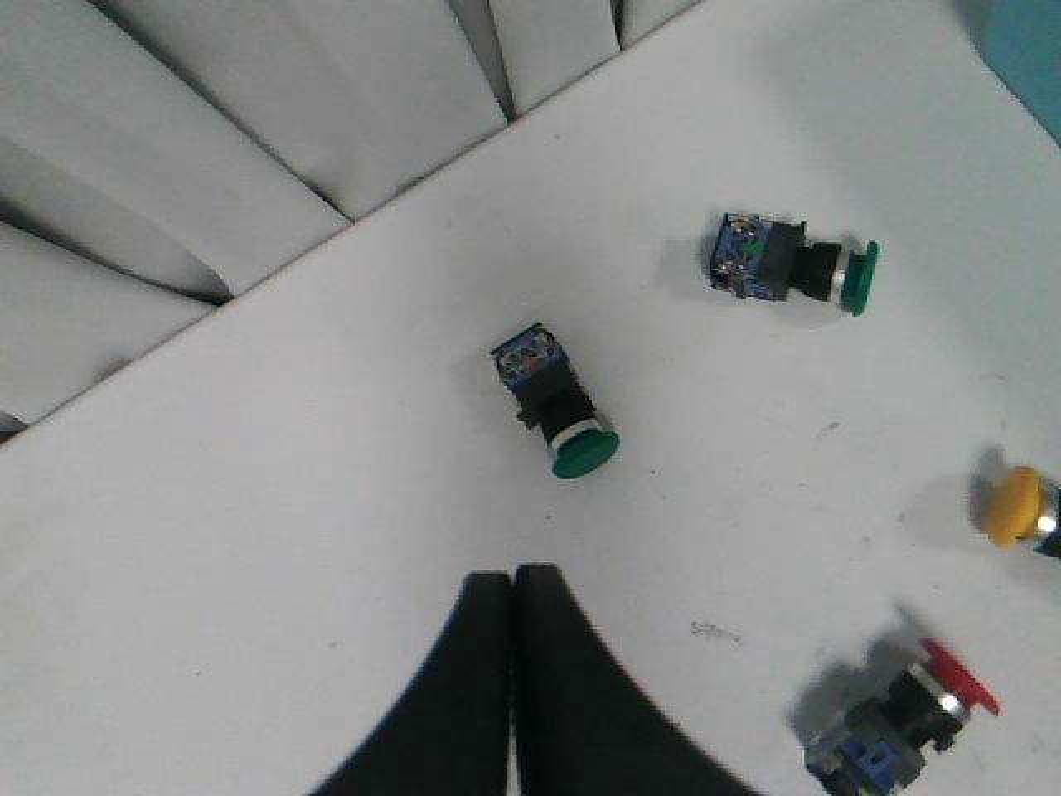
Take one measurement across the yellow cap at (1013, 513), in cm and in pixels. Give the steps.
Actual span ≈ 3.7 cm
Edges: (1000, 544), (1033, 468)
Span in the image = √((1033 − 1000)² + (544 − 468)²) = 83 px
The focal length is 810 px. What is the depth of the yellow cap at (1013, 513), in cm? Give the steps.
Distance = focal length × actual span ÷ span in the image = 810 × 3.7 ÷ 83 = 36.1 cm
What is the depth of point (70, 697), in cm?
45.9
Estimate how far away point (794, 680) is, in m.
0.383
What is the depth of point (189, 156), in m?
0.365
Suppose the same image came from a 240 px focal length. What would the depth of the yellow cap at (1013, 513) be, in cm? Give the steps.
Distance = focal length × actual span ÷ span in the image = 240 × 3.7 ÷ 83 = 10.7 cm
